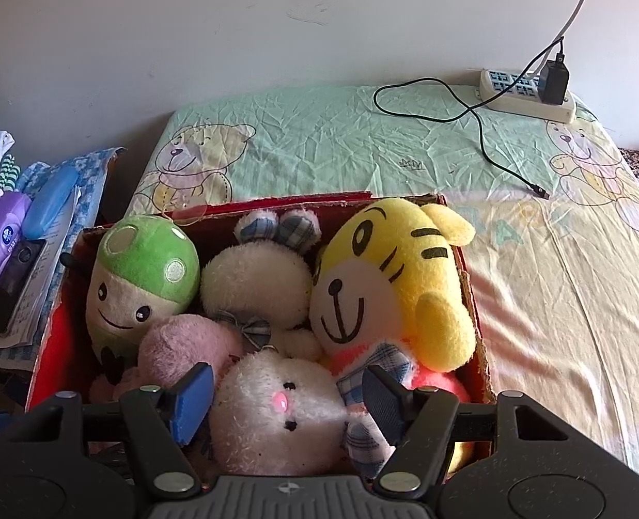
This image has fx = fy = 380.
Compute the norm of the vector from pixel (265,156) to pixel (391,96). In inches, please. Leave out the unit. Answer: 9.2
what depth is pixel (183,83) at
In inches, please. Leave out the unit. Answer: 23.1
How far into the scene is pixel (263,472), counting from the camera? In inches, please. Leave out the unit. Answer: 6.5
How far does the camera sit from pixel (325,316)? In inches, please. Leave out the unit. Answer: 9.1
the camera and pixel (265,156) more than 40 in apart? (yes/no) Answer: no
